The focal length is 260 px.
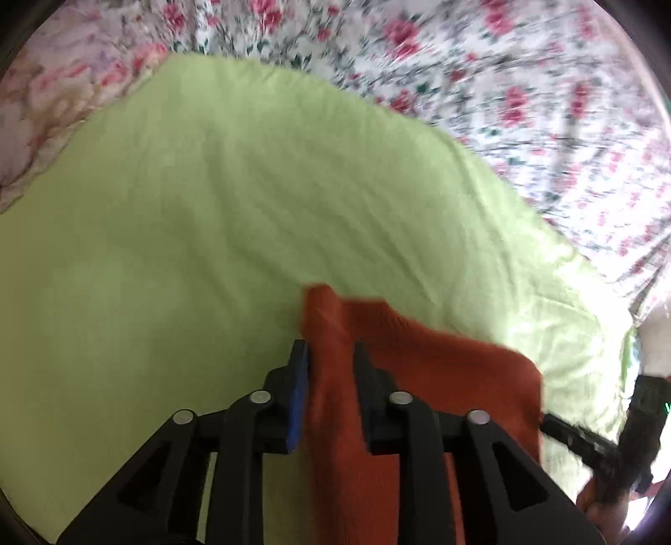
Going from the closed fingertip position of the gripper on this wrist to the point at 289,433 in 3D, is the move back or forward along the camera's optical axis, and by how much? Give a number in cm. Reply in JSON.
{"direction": "back", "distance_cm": 6.4}

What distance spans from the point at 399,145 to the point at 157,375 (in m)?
0.27

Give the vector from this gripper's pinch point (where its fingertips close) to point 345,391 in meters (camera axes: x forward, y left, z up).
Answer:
(0.008, -0.009, -0.028)

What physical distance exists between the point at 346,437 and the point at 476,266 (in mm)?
185

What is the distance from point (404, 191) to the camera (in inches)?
8.25

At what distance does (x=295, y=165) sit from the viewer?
0.19 m

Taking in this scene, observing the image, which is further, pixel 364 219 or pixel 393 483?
pixel 364 219

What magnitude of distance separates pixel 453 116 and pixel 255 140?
0.21 m

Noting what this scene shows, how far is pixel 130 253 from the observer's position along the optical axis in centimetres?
13.5

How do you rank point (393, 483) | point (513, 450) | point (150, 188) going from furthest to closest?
point (150, 188) > point (393, 483) > point (513, 450)

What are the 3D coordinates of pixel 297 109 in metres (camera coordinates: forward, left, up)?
(0.197, 0.030, 0.156)

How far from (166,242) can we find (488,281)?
0.27m

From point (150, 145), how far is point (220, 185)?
0.08m

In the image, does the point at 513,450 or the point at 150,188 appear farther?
the point at 150,188

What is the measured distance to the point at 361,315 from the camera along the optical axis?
6.45 inches

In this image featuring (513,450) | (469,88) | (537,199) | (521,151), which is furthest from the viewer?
(537,199)

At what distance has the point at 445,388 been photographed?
15.8cm

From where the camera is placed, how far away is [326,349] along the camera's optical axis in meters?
0.14

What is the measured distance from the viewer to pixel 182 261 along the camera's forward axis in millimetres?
147

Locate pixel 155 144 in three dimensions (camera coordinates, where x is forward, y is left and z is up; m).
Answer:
(0.157, 0.146, 0.115)

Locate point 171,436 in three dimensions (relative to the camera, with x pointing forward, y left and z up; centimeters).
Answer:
(5.5, 4.7, -4.6)

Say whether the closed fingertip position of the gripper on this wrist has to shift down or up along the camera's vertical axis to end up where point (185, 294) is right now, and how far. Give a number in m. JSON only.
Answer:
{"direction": "up", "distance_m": 0.027}

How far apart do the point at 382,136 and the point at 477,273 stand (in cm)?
15.7

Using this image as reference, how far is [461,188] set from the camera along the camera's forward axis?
0.23 m

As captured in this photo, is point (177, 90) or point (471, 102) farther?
point (471, 102)

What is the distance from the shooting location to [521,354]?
169 millimetres

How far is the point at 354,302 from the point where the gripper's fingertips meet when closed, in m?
0.04
